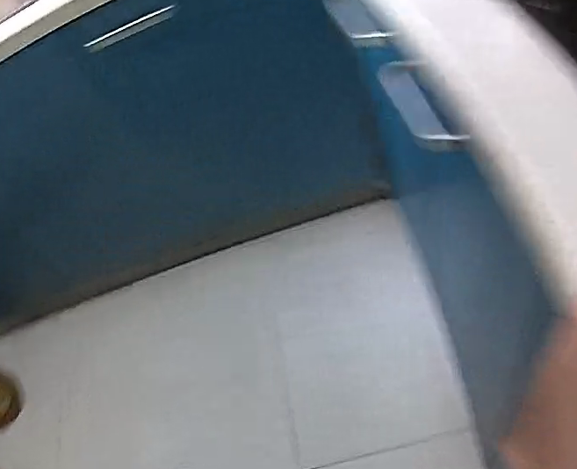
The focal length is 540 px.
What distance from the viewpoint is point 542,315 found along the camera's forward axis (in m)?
0.363

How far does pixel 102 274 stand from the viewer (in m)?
1.299

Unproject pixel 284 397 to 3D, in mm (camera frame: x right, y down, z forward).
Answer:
(-7, 341, 1114)

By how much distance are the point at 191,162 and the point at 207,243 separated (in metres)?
0.266

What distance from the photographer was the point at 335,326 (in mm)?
1183

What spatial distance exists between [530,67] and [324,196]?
33.27 inches

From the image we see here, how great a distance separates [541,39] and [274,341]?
920 millimetres

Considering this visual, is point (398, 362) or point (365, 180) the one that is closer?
point (398, 362)

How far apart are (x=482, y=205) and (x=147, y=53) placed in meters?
0.638

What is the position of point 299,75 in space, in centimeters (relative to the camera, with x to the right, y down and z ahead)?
(2.6, -29.4, 97.8)

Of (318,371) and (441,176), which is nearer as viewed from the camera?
(441,176)

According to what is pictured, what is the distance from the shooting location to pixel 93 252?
122.2cm

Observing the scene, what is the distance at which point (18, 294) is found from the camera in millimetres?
1278

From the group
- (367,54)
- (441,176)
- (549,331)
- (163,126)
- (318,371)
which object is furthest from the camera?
(318,371)

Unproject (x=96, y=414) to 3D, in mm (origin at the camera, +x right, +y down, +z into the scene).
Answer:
(-471, 431, 1221)

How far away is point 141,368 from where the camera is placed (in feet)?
4.146

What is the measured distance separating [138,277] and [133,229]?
192mm

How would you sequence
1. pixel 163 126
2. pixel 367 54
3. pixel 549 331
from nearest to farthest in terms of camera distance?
pixel 549 331
pixel 367 54
pixel 163 126

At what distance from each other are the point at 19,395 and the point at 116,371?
29.2 cm

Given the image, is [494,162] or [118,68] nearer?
[494,162]

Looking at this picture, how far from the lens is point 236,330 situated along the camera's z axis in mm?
1250

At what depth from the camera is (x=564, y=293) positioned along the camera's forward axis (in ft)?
0.990

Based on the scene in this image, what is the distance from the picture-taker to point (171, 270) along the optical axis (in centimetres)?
141.8
